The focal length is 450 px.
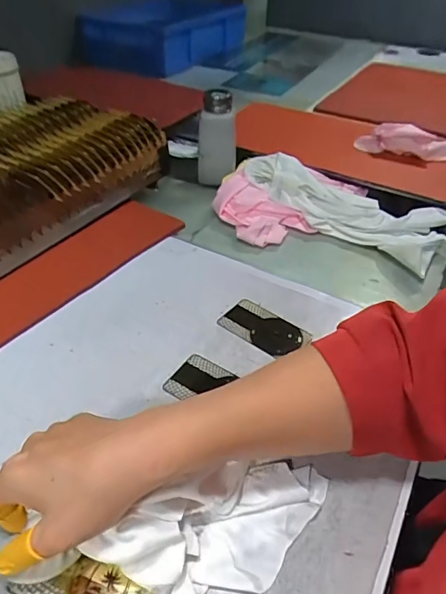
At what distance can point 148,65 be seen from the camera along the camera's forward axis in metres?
1.113

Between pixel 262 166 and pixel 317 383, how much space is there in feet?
1.494

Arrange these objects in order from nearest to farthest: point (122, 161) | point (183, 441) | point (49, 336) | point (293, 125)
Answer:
point (183, 441), point (49, 336), point (122, 161), point (293, 125)

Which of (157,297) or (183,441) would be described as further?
(157,297)

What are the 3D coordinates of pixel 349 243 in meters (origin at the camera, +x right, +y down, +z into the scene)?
(0.161, -0.068, 0.566)

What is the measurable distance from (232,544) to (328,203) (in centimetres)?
44.8

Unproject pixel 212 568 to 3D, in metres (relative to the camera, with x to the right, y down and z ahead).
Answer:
(-0.007, 0.169, 0.278)

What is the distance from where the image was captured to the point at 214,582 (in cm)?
27.3

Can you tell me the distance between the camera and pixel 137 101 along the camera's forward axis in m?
1.086

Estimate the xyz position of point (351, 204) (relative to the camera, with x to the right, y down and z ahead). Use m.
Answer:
(0.176, -0.128, 0.613)

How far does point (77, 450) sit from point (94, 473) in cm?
1.9

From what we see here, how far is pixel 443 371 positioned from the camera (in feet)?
0.830

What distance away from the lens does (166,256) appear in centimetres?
53.6

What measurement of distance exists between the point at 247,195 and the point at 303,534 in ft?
1.462

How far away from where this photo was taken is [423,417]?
0.889 ft

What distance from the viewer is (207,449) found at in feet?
0.845

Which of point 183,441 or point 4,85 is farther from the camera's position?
point 4,85

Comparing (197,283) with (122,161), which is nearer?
(197,283)

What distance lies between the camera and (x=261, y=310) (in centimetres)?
46.8

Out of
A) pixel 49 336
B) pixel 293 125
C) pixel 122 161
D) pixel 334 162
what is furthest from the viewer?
pixel 334 162

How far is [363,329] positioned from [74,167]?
0.368 m

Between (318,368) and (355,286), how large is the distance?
25.6cm

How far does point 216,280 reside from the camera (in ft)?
1.645
